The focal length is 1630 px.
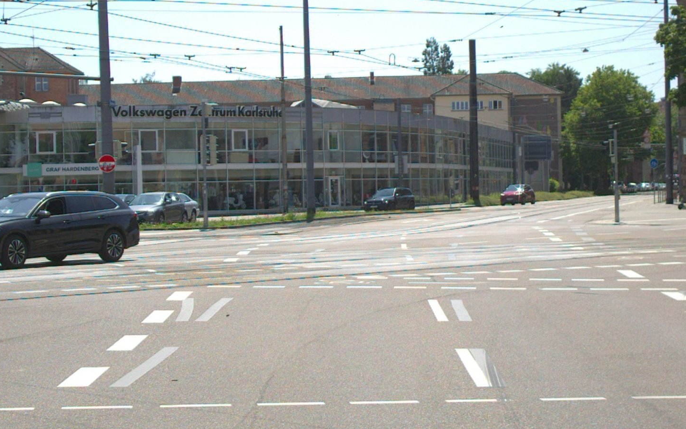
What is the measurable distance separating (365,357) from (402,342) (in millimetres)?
1615

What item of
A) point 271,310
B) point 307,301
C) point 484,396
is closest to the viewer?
point 484,396

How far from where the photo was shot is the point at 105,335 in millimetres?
17418

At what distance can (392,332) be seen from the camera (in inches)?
696

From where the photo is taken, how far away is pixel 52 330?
18.0 m

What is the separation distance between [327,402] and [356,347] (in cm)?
409

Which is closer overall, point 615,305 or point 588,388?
point 588,388

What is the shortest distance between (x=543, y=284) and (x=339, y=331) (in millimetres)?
7469

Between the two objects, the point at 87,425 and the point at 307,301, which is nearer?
the point at 87,425

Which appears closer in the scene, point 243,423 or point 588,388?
point 243,423

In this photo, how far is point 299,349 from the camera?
15979 millimetres

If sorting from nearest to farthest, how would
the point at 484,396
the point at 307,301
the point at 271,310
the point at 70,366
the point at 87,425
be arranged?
the point at 87,425
the point at 484,396
the point at 70,366
the point at 271,310
the point at 307,301

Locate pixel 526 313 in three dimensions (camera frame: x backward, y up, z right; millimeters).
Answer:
(-19747, -1190, 2210)

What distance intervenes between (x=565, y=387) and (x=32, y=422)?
429 centimetres

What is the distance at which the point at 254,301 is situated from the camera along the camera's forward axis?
21546mm

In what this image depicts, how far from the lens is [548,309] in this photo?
20538mm

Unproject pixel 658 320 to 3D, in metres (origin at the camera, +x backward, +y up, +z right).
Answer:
(-19.05, -1.22, 3.67)

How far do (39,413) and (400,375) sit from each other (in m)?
3.54

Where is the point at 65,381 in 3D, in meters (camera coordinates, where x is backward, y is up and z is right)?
(-13.45, -1.37, -2.29)

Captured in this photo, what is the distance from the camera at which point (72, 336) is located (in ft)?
57.0

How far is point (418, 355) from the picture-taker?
609 inches

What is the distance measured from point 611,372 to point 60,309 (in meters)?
8.49

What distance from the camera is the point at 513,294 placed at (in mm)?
22802
